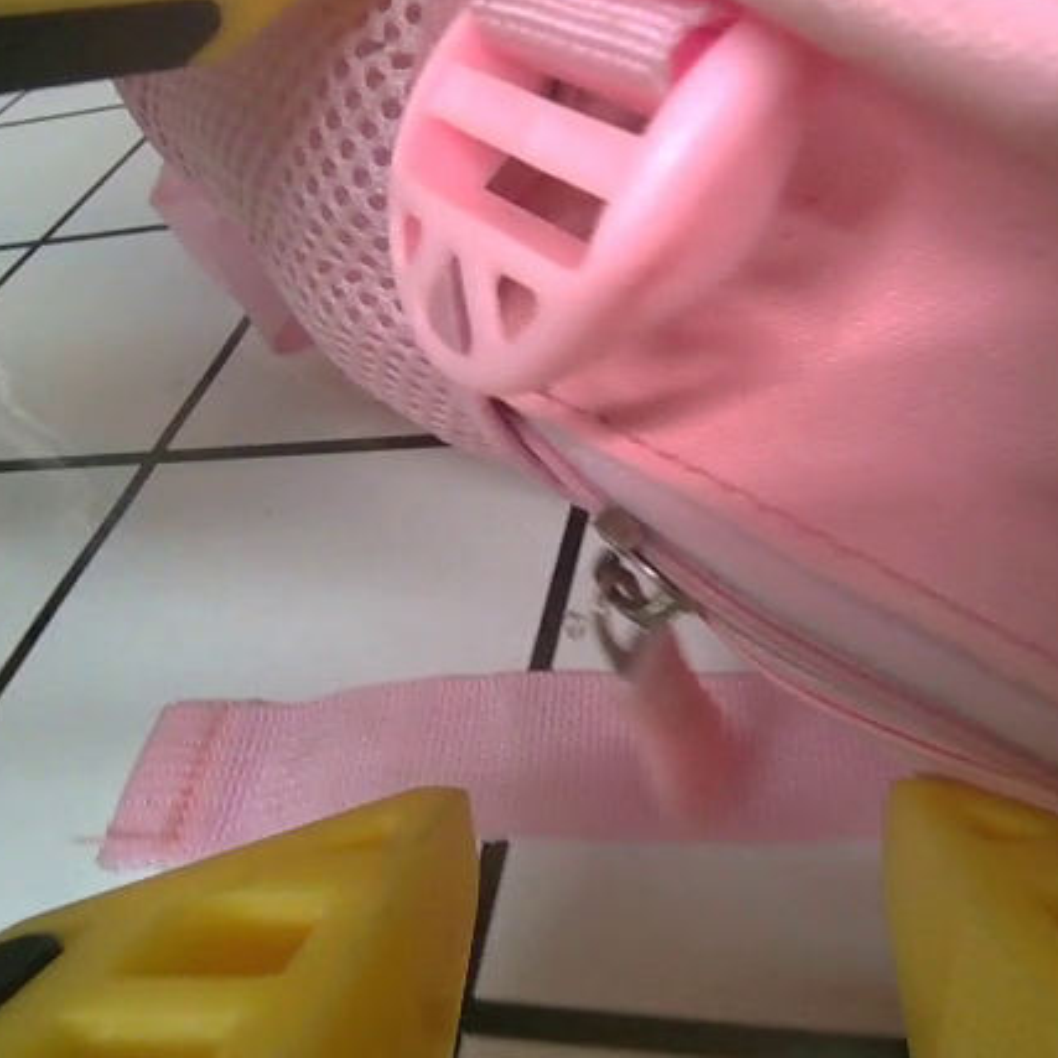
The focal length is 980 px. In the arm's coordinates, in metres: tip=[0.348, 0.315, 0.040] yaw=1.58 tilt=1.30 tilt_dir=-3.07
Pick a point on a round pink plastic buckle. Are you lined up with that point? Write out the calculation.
Round pink plastic buckle: at (585, 192)
Where the gripper would land, going straight down: (736, 956)
Offset right in the image ≈ 0.006 m (as if seen from straight overhead; perspective puts the point's pixel left of the landing spot)
Offset up in the image ≈ 0.021 m
Image right, in the arm's axes = (cos(yaw), sin(yaw)) = (cos(1.58), sin(1.58)) = (-0.009, 1.000)
Image up, in the arm's axes = (-sin(yaw), cos(yaw)) = (-1.000, -0.009)
Move = offset right · image right + offset up · image up = 0.006 · (-0.009, 1.000) + 0.021 · (-1.000, -0.009) = (-0.021, 0.006) m
Goal = tip + move = (0.348, 0.315) + (-0.021, 0.006) = (0.327, 0.321) m
Distance to move = √((-0.021)² + 0.006²) = 0.022 m
Lined up (within 0.02 m)? 0.022 ≥ 0.02, so no
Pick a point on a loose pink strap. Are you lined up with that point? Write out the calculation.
Loose pink strap: at (362, 774)
Where the gripper would land, going straight down: (736, 956)
Offset right in the image ≈ -0.052 m
Offset up in the image ≈ 0.028 m
Image right, in the arm's axes = (cos(yaw), sin(yaw)) = (cos(1.58), sin(1.58)) = (-0.009, 1.000)
Image up, in the arm's axes = (-sin(yaw), cos(yaw)) = (-1.000, -0.009)
Move = offset right · image right + offset up · image up = -0.052 · (-0.009, 1.000) + 0.028 · (-1.000, -0.009) = (-0.028, -0.052) m
Goal = tip + move = (0.348, 0.315) + (-0.028, -0.052) = (0.320, 0.263) m
Distance to move = √((-0.028)² + (-0.052)²) = 0.059 m
Lined up (within 0.02 m)? 0.059 ≥ 0.02, so no
